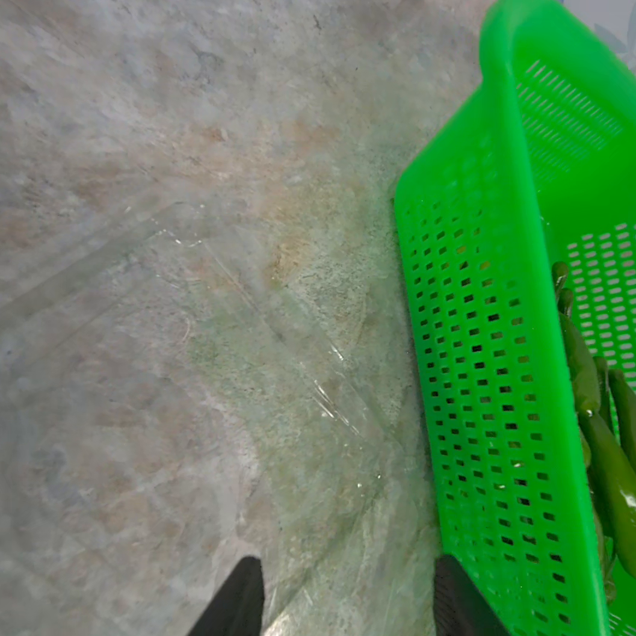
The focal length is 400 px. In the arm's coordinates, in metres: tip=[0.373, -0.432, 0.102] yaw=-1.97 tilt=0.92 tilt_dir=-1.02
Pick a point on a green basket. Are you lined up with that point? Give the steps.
Green basket: at (557, 142)
Going straight down, the gripper lands at: (220, 520)
Offset right in the image ~ 0.196 m
Offset up in the image ~ 0.216 m
Image right, in the arm's axes = (cos(yaw), sin(yaw)) = (cos(-1.97), sin(-1.97)) = (-0.389, -0.921)
Image up, in the arm's axes = (-sin(yaw), cos(yaw)) = (0.921, -0.389)
Move = offset right * image right + offset up * image up = 0.196 * (-0.389, -0.921) + 0.216 * (0.921, -0.389) = (0.123, -0.265) m
New position = tip + move = (0.373, -0.432) + (0.123, -0.265) = (0.496, -0.697) m
Distance to move = sqrt(0.123**2 + (-0.265)**2) = 0.292 m
Lined up (within 0.02 m)? 0.292 >= 0.02, so no
